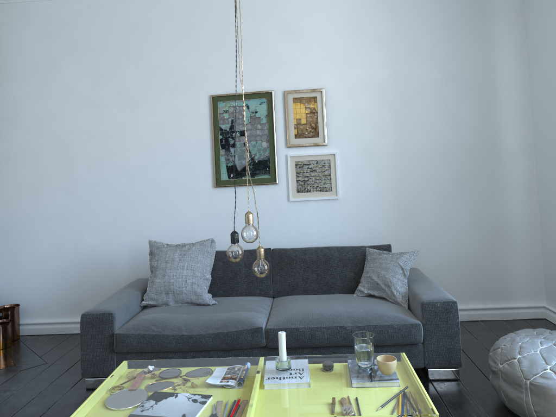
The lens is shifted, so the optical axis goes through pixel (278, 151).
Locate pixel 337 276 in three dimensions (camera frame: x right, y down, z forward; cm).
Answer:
(46, 95, 365)

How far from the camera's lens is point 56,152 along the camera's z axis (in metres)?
4.28

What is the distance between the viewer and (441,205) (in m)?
4.08

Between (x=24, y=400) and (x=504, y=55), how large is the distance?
4369 millimetres

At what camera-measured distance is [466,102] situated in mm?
4106

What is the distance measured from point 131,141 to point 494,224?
10.5 ft

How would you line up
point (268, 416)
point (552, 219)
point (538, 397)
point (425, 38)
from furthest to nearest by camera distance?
point (268, 416) > point (425, 38) > point (552, 219) > point (538, 397)

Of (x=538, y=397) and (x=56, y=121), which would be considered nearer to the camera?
(x=538, y=397)

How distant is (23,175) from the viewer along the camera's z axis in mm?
4287

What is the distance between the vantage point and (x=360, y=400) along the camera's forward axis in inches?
416

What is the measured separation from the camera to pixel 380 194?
13.5 ft

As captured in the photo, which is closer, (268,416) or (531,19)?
(531,19)

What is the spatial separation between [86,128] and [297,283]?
231 centimetres

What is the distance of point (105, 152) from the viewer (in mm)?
4257

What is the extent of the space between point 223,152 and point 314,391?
865 centimetres

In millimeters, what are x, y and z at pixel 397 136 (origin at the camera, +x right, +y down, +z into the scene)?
(1033, -129, 4125)

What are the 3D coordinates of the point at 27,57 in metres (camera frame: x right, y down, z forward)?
(-2.27, -0.85, 4.34)

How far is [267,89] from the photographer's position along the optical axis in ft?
13.8

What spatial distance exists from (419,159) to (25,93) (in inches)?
140

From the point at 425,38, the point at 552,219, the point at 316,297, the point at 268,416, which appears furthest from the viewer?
the point at 268,416

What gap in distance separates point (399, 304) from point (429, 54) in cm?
213

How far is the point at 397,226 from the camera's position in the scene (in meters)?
4.09

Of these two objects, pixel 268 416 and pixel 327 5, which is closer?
pixel 327 5
